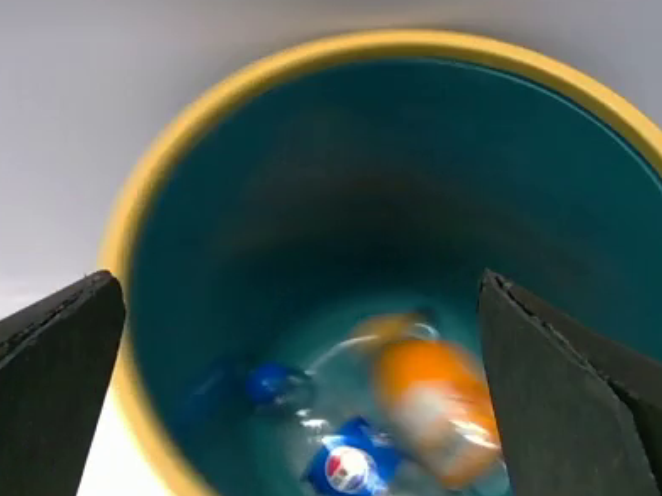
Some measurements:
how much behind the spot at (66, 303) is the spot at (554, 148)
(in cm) My estimate is 19.3 cm.
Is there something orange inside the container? Yes, there is an orange item inside it.
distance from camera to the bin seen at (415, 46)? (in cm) Estimated at 30.1 cm.
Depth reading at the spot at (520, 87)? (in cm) It's about 30.0 cm away.
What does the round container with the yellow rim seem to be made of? Probably plastic
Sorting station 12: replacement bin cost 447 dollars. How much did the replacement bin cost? 447 dollars
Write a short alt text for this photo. A gripper reaches over a dark teal bin with a yellow rim that has bottles lying at the bottom.
